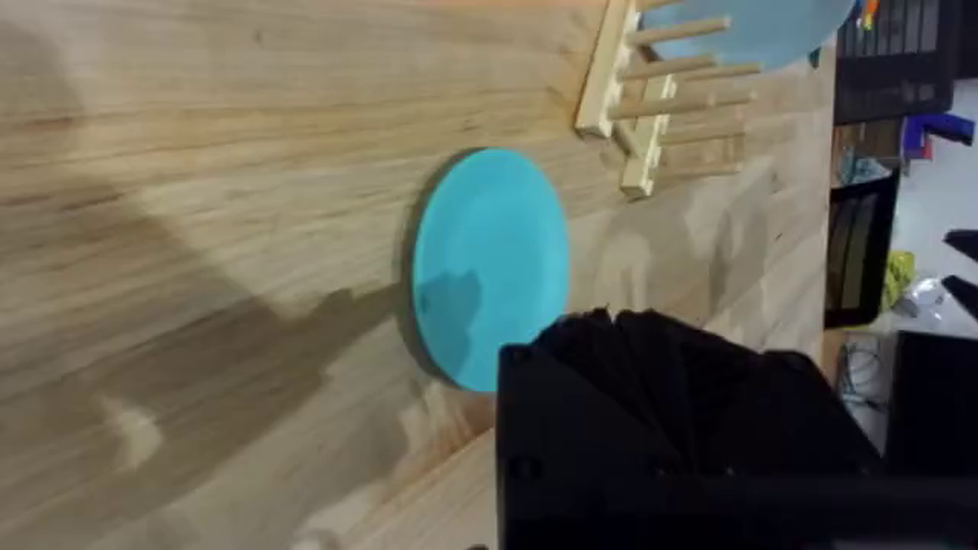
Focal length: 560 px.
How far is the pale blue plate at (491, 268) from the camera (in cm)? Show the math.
Real size ~ 11.2 cm
Edges: (489, 150), (489, 390)
Size in the image = 390 - 150 = 240 px
Depth = focal length * real size / size in the image = 560 * 11.2 / 240 = 26.1 cm
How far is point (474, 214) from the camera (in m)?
0.252
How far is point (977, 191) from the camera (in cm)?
202.1
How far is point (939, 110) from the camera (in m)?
1.648
